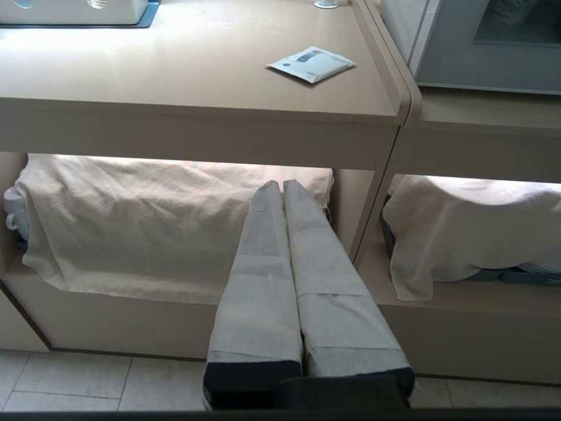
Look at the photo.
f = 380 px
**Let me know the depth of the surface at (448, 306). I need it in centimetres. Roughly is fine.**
93

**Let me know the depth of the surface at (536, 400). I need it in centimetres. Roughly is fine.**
119

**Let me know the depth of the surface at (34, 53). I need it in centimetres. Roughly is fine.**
63

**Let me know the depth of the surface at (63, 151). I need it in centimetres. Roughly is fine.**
59

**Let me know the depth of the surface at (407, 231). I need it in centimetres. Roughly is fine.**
96

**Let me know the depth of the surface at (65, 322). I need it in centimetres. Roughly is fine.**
100

